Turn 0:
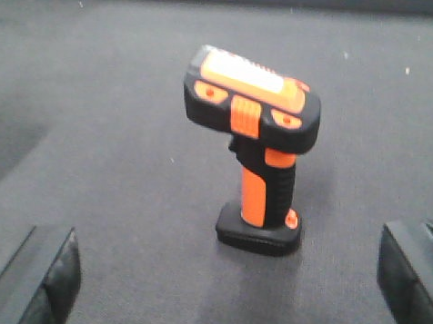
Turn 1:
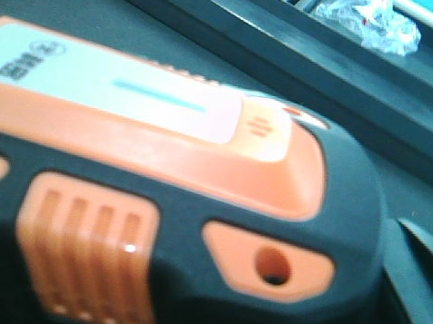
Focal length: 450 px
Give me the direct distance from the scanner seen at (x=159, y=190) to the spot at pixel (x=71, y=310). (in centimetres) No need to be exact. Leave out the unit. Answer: 2
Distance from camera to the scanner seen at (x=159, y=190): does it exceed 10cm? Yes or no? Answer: No
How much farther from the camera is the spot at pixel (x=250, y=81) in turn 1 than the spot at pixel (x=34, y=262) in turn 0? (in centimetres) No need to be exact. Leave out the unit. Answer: 63
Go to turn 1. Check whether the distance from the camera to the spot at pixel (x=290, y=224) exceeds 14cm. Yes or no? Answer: No
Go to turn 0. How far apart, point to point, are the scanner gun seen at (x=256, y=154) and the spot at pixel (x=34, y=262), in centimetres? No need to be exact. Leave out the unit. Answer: 27
